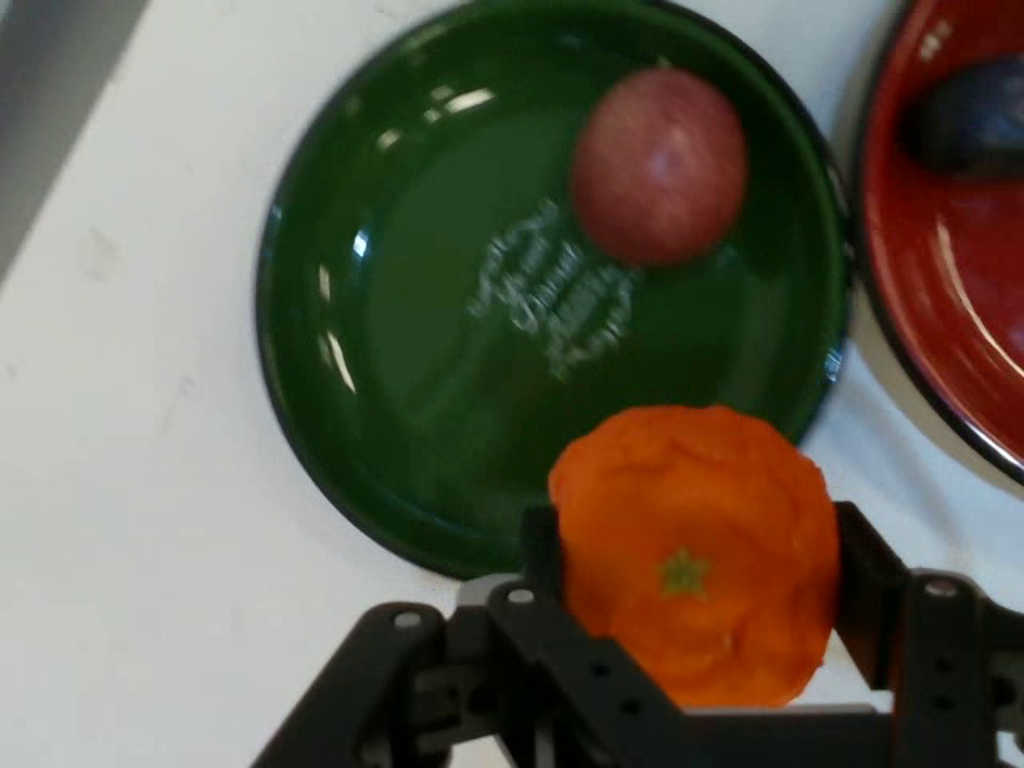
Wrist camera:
Between the round red fruit and the dark green plate seen at (399, 352), which is at greater depth? Reply in plain English. That's the dark green plate.
Not the length, the width: how wide is the round red fruit? Report lengths in cm. Reply in plain English. Probably around 5.9cm.
Estimate depth: the purple eggplant. Report lengths in cm. Reply in plain English. 31.1cm or so.
Find the depth of the red plate seen at (962, 322). Report lengths in cm. Reply in plain English. Estimated at 33.6cm.
Not the pixel distance, the real one: how far is the dark green plate seen at (399, 352) from the round red fruit seen at (658, 167)? Report lengths in cm. Reply in plain English. It comes to 13.7cm.
The purple eggplant seen at (968, 116) from the red plate seen at (962, 322), distance? Report lengths in cm. Reply in plain English. They're about 7.0cm apart.
